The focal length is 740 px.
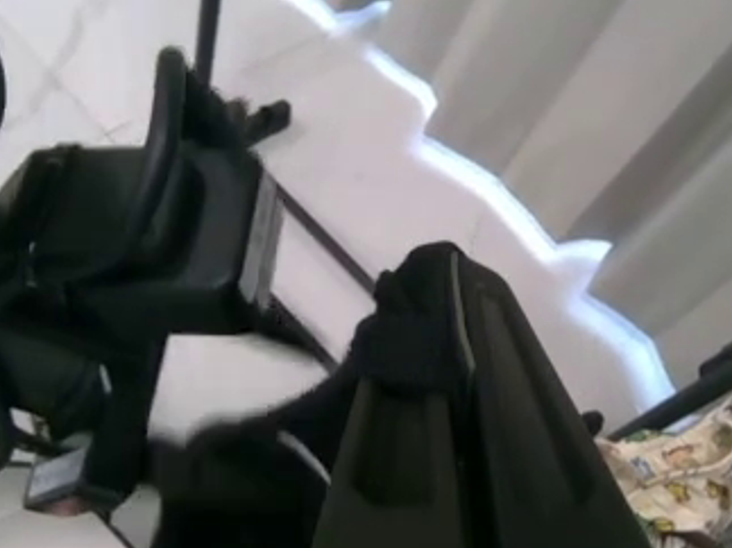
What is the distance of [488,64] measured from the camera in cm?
119.0

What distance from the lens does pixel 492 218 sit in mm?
1303

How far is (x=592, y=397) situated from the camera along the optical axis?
3.850ft

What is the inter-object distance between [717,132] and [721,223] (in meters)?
0.131

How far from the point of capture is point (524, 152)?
1.243 metres

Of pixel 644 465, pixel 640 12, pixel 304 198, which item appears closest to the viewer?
pixel 644 465

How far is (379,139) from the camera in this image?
1319mm

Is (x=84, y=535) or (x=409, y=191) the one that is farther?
(x=409, y=191)

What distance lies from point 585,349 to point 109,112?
876 mm

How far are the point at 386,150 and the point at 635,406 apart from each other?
2.005 feet

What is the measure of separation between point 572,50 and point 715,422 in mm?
717

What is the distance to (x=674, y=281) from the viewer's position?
114.9 cm

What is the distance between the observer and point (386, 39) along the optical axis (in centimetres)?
133.2

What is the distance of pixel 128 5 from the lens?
132.1 cm

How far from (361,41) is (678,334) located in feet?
2.577

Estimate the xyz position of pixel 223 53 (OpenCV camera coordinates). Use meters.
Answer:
(-0.255, -0.394, 1.322)

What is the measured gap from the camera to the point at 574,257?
1.293 metres

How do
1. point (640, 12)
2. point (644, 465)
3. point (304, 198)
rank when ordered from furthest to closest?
point (304, 198), point (640, 12), point (644, 465)

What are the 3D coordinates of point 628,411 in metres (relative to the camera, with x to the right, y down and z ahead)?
(0.430, 0.224, 1.179)

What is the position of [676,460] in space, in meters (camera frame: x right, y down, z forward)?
(0.239, 0.144, 0.553)

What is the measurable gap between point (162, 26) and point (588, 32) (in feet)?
2.415

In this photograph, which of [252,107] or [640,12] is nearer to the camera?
[640,12]

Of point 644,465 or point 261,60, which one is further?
point 261,60
